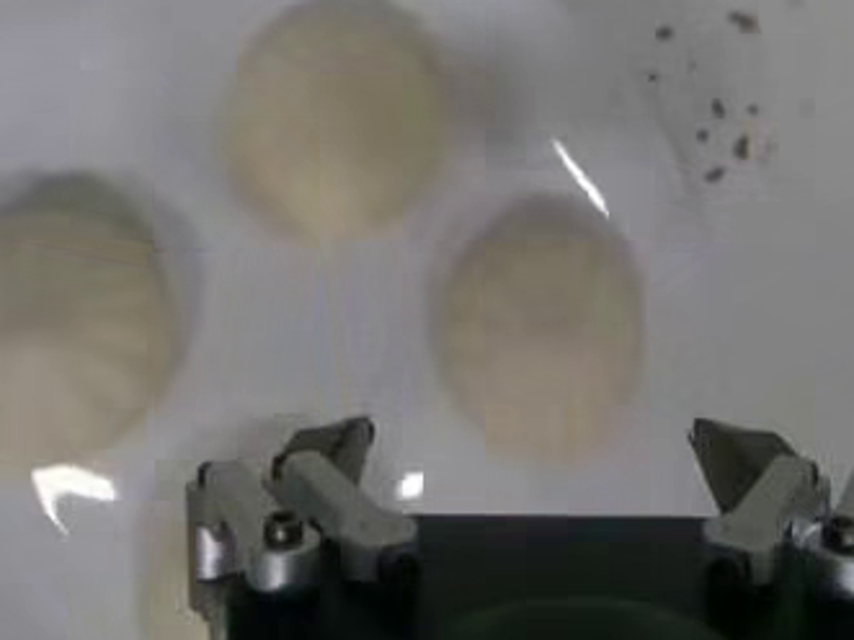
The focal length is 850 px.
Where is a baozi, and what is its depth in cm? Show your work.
Position in the image: (543, 323)
Edges: (537, 194), (537, 458)
Span in the image = 458 − 194 = 264 px
Actual span ≈ 10.4 cm
Distance = focal length × actual span ÷ span in the image = 850 × 10.4 ÷ 264 = 33.5 cm
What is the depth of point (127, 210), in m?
0.296
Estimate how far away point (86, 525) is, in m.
0.288
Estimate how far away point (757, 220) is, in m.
0.371
